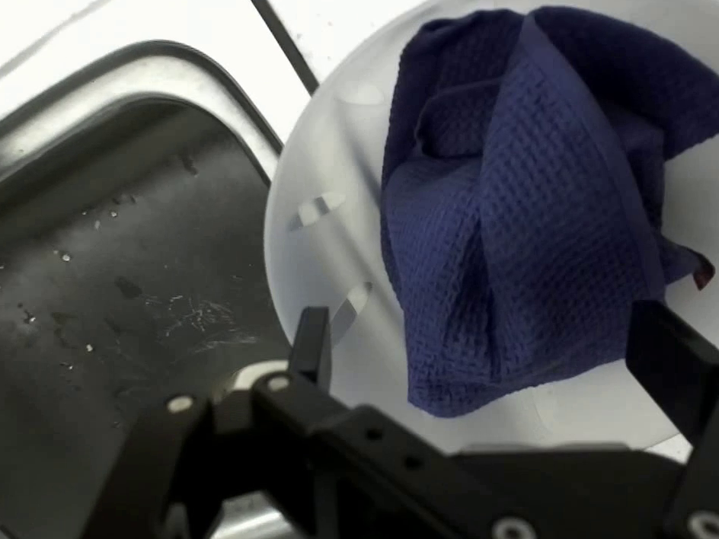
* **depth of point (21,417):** 51.8 cm
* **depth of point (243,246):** 45.8 cm
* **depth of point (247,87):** 26.8 cm
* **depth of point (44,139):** 29.9 cm
